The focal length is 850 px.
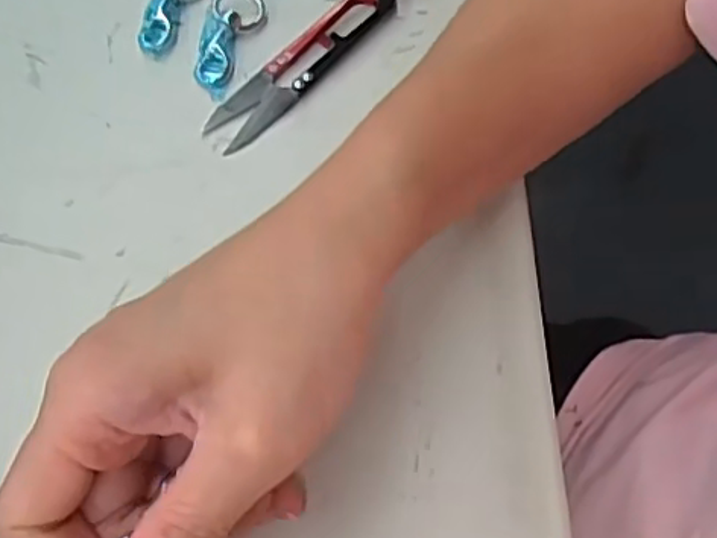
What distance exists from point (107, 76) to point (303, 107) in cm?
8.6

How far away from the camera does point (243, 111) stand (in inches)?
13.38

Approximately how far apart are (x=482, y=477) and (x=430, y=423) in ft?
0.077

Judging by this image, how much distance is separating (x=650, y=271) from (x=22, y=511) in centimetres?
35.3

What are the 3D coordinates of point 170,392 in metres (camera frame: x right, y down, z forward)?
(-0.047, 0.031, 0.212)

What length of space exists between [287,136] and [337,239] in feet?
0.410

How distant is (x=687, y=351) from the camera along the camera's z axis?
1.341 feet

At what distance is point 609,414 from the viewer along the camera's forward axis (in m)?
0.402

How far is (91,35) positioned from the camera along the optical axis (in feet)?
1.192

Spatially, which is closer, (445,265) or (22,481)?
(22,481)

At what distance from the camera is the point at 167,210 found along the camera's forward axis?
12.58 inches

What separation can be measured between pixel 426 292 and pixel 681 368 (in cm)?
16.0

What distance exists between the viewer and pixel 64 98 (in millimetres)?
345

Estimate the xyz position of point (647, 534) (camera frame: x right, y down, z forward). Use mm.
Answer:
(111, 102, 331)

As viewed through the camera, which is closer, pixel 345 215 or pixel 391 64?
pixel 345 215

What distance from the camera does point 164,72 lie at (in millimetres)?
352

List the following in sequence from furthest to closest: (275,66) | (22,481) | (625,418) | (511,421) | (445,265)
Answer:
(625,418) → (275,66) → (445,265) → (511,421) → (22,481)

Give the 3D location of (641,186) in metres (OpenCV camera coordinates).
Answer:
(0.146, -0.043, 0.443)

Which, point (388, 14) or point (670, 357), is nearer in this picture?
point (388, 14)

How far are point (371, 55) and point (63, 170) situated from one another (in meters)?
0.135

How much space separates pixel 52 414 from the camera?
0.692 ft

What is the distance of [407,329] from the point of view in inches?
11.37

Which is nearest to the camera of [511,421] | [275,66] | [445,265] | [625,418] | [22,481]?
[22,481]
